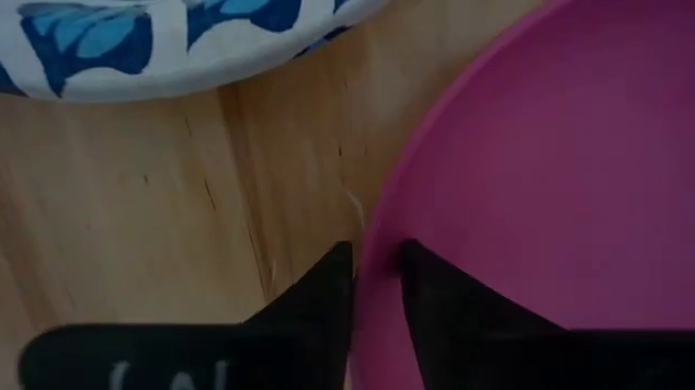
What is the distance between the camera and the point at x=545, y=130? ~108 mm
Report the depth value at the point at x=155, y=119. ~104 mm
So how far away from us is the point at x=413, y=42 in this picture? ~106 mm
What distance separates the point at x=340, y=353 from the camera? ~79 mm
How do the point at x=207, y=111 and the point at x=454, y=274 compare, which is closer to the camera? The point at x=454, y=274
Between the point at x=545, y=130 and the point at x=155, y=119, what's the distance? ~117 mm
How far is the point at x=79, y=203 from me, looking through this camera? ~106 mm
